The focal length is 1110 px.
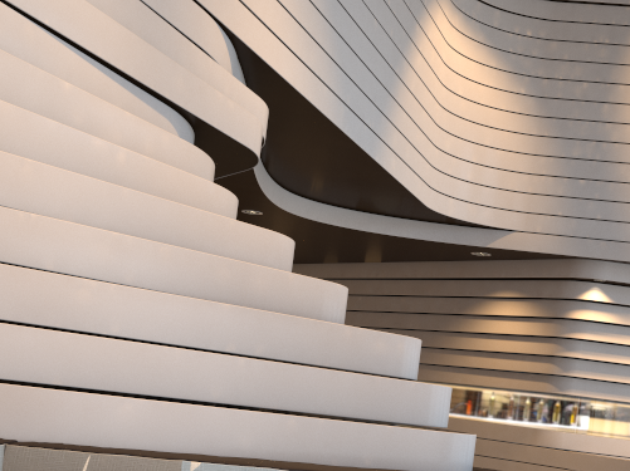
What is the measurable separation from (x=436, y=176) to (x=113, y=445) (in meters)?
6.84

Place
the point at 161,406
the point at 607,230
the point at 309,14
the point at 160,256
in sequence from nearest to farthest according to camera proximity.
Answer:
the point at 161,406, the point at 160,256, the point at 309,14, the point at 607,230

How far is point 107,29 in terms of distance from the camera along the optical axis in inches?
173

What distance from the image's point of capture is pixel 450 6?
9971 mm

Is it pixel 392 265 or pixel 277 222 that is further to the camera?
pixel 392 265

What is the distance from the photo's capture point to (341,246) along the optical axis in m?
11.6

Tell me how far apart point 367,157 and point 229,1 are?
2.72 metres

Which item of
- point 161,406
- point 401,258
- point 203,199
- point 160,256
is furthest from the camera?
point 401,258

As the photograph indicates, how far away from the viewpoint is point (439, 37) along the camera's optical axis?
9.68m

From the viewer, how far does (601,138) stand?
10.5 m

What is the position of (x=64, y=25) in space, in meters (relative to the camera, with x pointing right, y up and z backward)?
(-0.91, 0.76, -4.12)

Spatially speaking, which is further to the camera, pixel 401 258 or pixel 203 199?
pixel 401 258

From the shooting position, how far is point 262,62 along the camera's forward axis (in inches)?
240

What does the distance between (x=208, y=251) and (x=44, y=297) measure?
92 cm

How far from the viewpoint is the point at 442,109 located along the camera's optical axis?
32.6ft

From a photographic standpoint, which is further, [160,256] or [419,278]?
[419,278]

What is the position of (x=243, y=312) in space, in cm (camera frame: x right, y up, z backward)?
(-25, -27, -393)

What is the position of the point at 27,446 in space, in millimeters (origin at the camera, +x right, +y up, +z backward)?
(-837, -610, -3140)

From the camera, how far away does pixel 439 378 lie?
1194 cm

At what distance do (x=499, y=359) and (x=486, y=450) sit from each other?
967 mm

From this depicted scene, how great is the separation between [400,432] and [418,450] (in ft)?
0.38

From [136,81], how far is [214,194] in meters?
0.56

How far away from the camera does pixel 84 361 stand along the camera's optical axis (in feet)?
11.4
